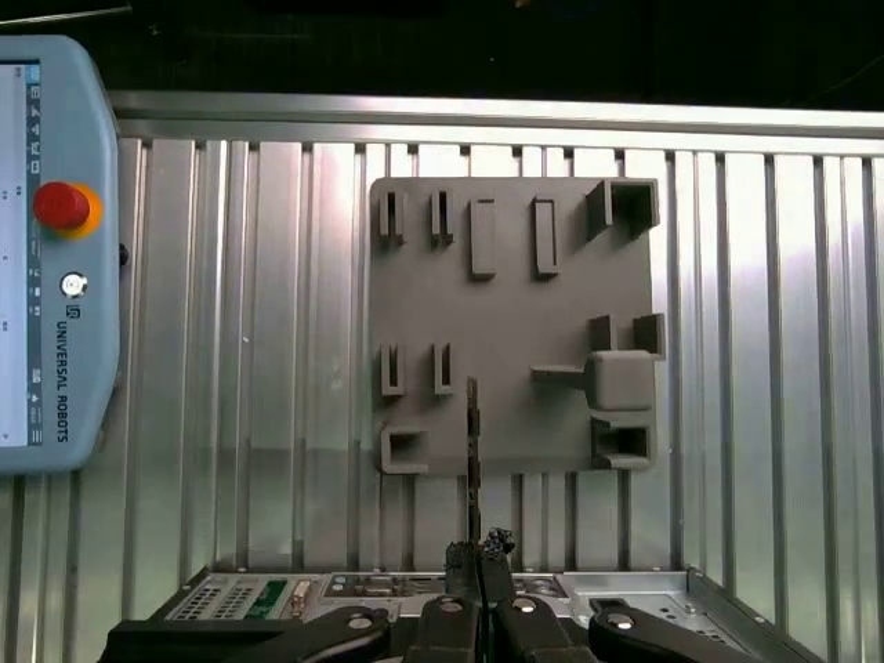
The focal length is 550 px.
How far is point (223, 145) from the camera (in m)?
0.40
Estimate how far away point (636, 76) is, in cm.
124.1
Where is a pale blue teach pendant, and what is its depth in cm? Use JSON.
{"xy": [55, 263], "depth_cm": 35.8}
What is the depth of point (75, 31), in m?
1.05
